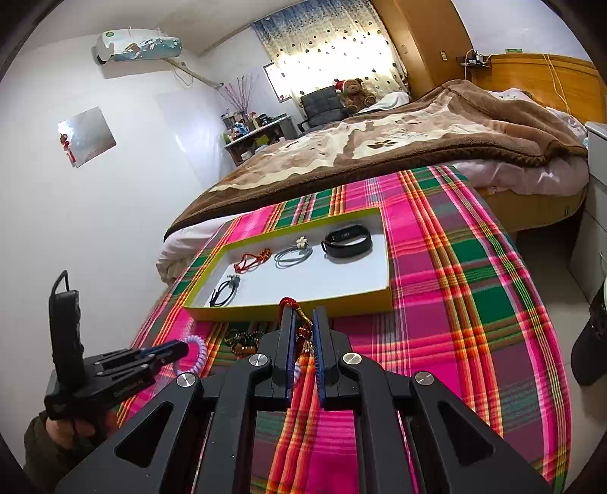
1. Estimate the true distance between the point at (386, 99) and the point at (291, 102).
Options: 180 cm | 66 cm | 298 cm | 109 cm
109 cm
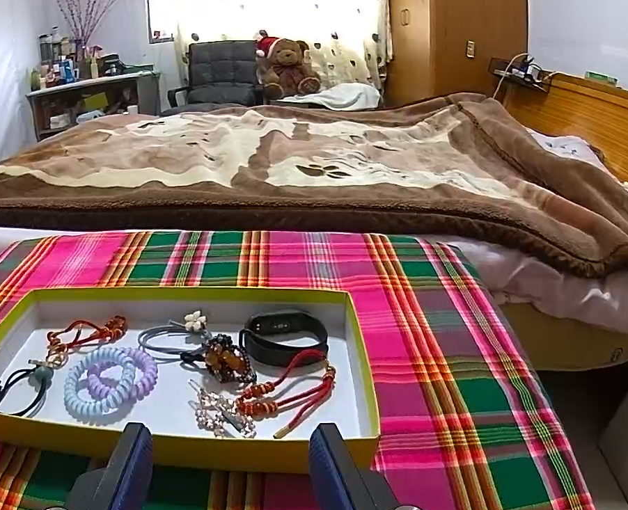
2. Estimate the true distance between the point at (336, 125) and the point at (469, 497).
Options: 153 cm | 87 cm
153 cm
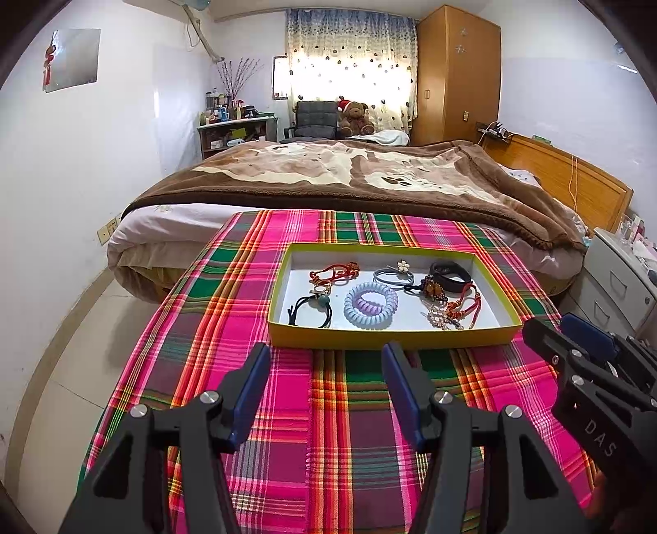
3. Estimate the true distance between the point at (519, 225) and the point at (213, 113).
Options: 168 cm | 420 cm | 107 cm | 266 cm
266 cm
